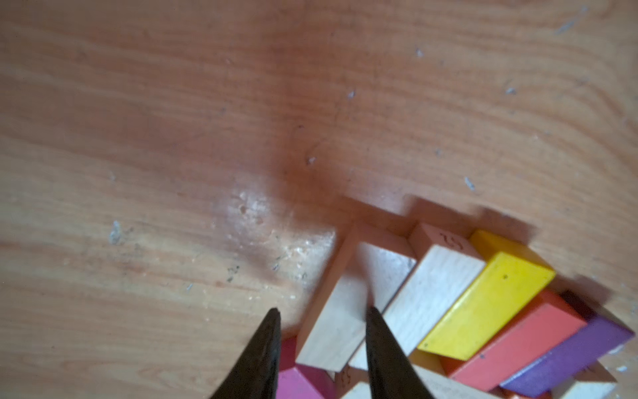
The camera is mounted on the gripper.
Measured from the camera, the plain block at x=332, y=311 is 9.6 centimeters away.
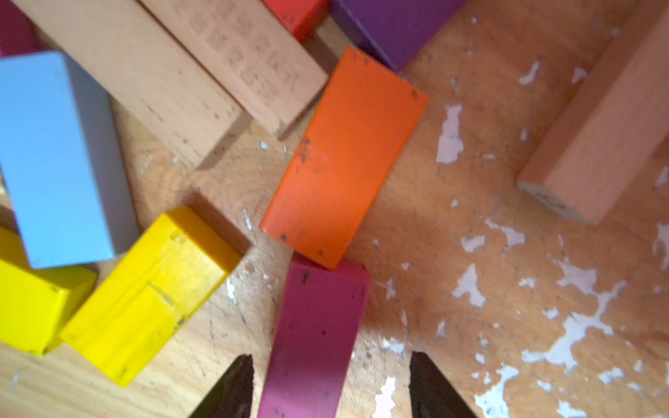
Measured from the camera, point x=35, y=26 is 9.3 centimeters away.
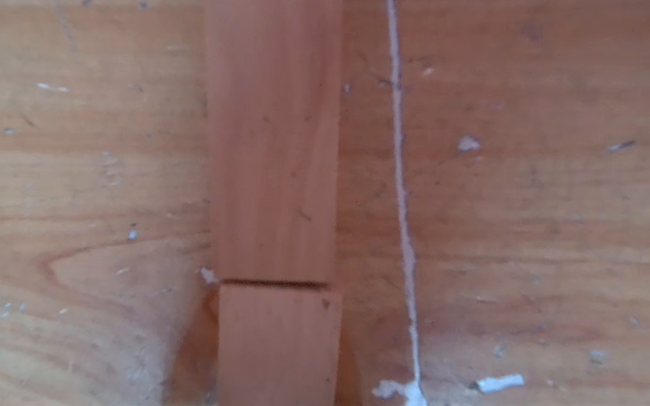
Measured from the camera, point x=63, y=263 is 9.1 centimeters away.
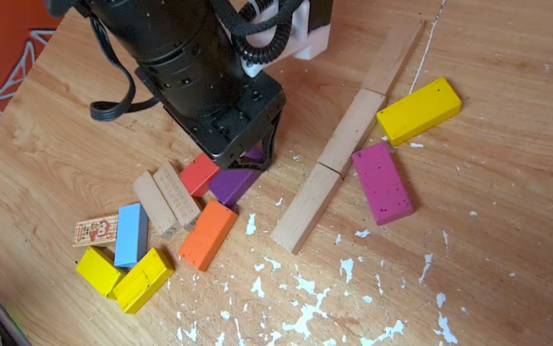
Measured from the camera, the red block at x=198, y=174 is 35.5 centimeters away.
